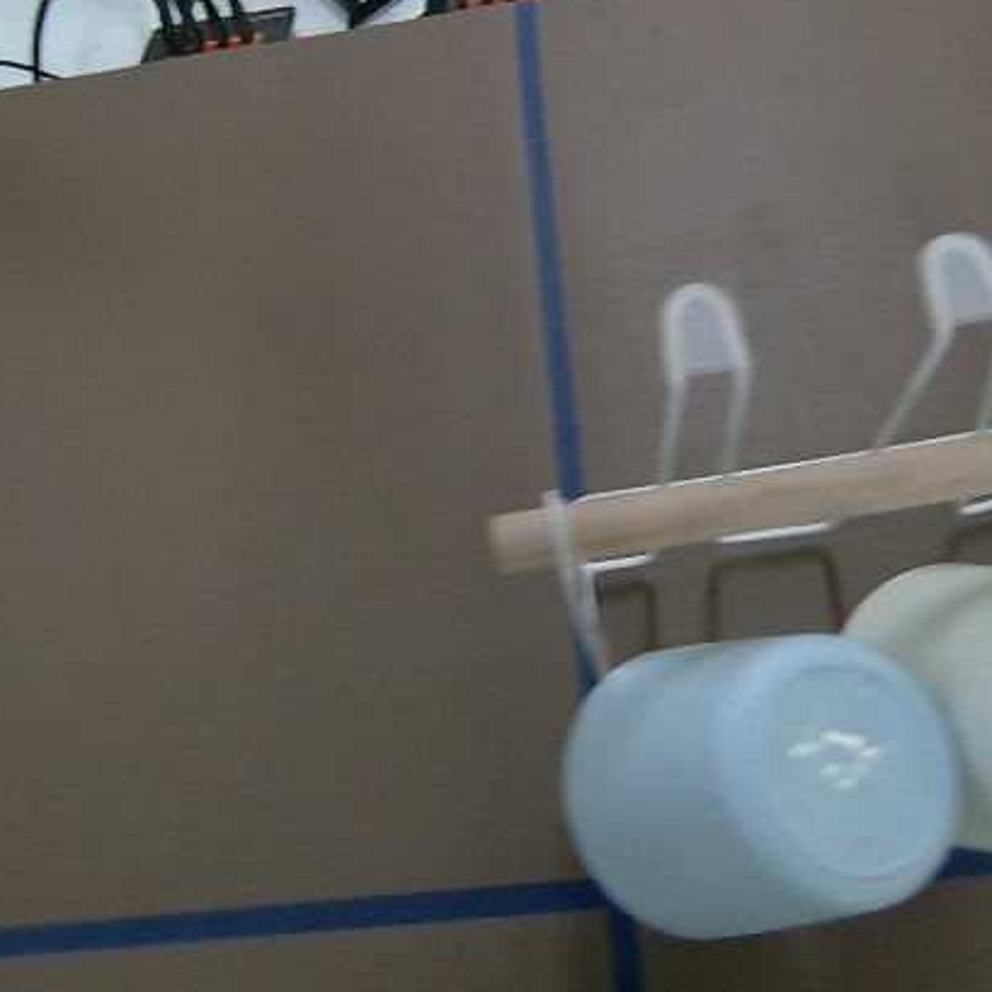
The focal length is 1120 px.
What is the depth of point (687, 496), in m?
0.25
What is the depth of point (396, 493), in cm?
45.3
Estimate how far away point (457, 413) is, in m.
0.46
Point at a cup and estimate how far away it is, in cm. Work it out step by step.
Location: (760, 784)
Edges: (744, 642), (776, 926)
Apparent size = √((776 - 744)² + (926 - 642)²) = 286 px
Real size ≈ 6.1 cm
Distance = focal length · real size / apparent size = 1120 · 6.1 / 286 = 23.9 cm
